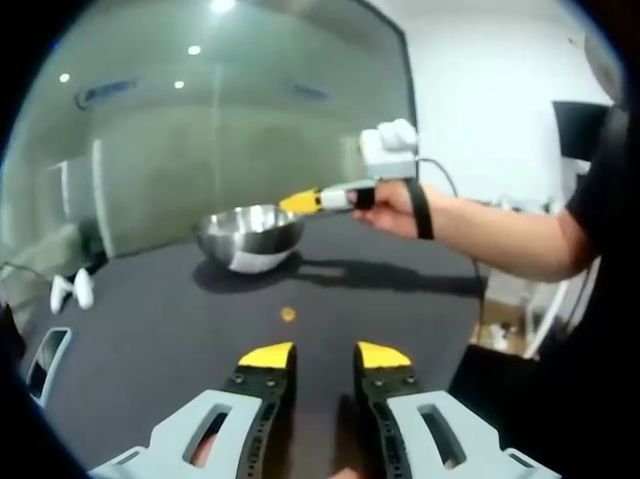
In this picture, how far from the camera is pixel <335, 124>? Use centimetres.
89.3 cm
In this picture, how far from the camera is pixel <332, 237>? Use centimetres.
52.1 cm
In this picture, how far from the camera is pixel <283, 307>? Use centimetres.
25.4 cm
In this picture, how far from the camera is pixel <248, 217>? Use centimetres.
42.7 cm
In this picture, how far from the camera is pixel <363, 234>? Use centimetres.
53.4 cm
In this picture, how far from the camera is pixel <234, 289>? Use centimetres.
29.7 cm
